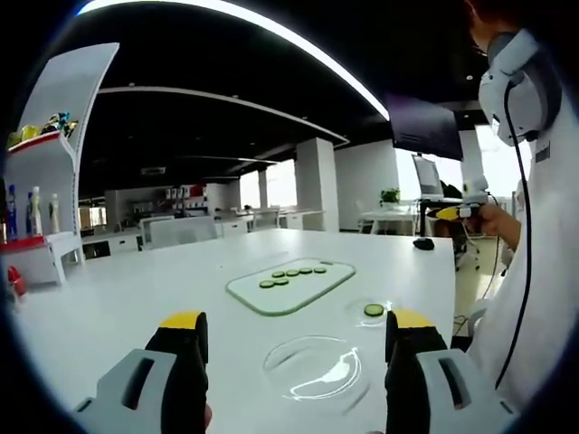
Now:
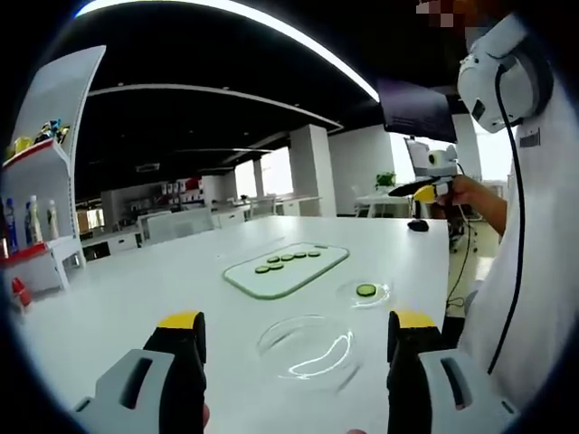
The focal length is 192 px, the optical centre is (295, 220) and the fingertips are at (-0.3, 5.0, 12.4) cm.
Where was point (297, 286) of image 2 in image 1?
[303, 303]
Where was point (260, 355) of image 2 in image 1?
[265, 374]
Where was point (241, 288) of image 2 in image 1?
[244, 303]
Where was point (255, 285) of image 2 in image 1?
[260, 300]
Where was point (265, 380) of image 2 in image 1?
[270, 398]
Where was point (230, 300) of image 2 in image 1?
[233, 314]
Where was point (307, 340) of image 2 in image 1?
[313, 360]
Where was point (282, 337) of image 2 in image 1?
[288, 357]
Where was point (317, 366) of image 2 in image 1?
[324, 387]
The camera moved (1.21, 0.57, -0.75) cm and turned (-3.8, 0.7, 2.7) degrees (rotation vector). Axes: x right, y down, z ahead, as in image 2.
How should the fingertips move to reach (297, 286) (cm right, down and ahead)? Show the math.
Same point in image 1: (303, 303)
Lens distortion: small
With the camera's turn undone = (303, 303) rotated by (3.8, -0.7, -2.7) degrees = (304, 288)
Shift in x = 304 − 297 = 7 px, too small to triangulate
Depth ≈ 33.6 cm
Right of the camera ≈ 0.3 cm
Down from the camera ≈ 12.0 cm
From the fingertips = (right, down, depth) − fingertips = (0.3, 12.0, 33.6) − (-0.3, 5.0, 12.4) = (0.6, 7.0, 21.2) cm
Between the fingers? no
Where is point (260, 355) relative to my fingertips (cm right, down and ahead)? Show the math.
Same point in image 1: (265, 374)
Lens distortion: too large to triangulate
Depth ≈ 17.5 cm
Right of the camera ≈ -4.0 cm
Down from the camera ≈ 15.4 cm
From the fingertips = (right, down, depth) − fingertips = (-4.0, 15.4, 17.5) − (-0.3, 5.0, 12.4) = (-3.7, 10.4, 5.1) cm
Between the fingers? no
